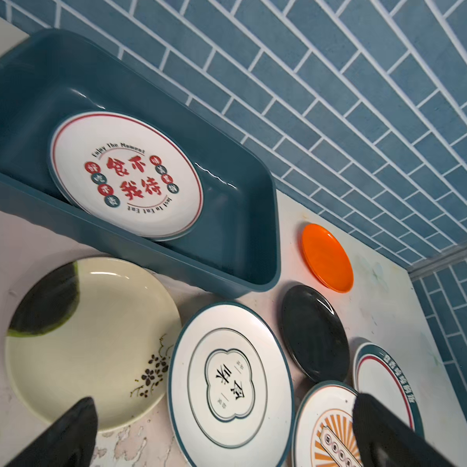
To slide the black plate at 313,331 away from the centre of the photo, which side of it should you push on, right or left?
left
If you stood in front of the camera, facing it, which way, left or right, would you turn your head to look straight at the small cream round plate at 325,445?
left
